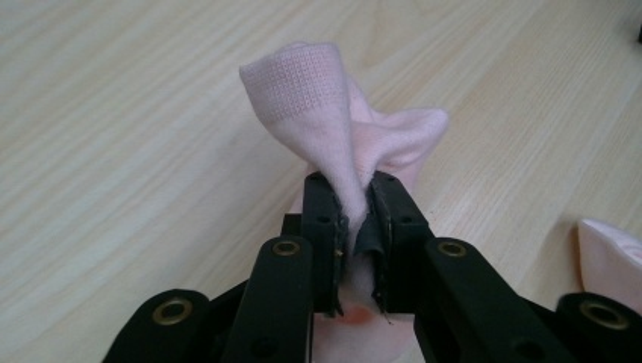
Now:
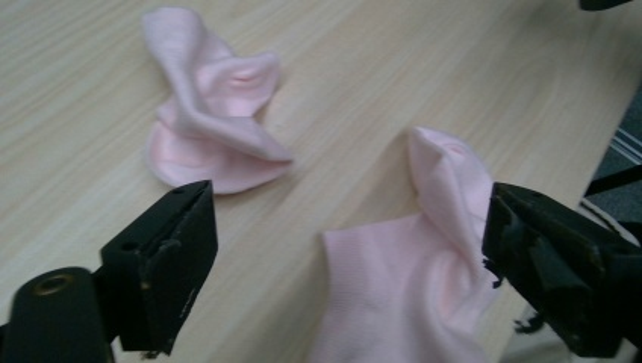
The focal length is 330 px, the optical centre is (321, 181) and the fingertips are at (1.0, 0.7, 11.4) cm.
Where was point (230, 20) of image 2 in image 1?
[364, 69]
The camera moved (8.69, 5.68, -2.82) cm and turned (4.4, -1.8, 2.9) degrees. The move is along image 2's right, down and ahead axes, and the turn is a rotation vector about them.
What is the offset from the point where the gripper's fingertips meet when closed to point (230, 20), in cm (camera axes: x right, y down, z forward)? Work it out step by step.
Match in image 1: (364, 69)
Lens distortion: small
With the camera's turn undone = (364, 69) rotated by (-4.4, 1.8, -2.9) degrees = (368, 94)
Disparity in x = 368 - 230 = 138 px
Pixels from centre = 368 - 321 = 47 px
Depth = (focal length · move right - pixels from centre · move ahead) / disparity = (330 · 8.69 - 47 · (-2.82)) / 138 = (2867.7 - (-132.54)) / 138 = 3000.24 / 138 = 21.7 cm
Right of the camera = (x - centre x) · depth / focal length = (230 - 321) · 21.7 / 330 = -6.0 cm
Down from the camera = (y - centre y) · depth / focal length = (20 - 181) · 21.7 / 330 = -10.6 cm
From the fingertips = (right, down, depth) - fingertips = (-6.0, -10.6, 21.7) - (1.0, 0.7, 11.4) = (-7.0, -11.3, 10.3) cm
Would closing now pinch that exact spot? no
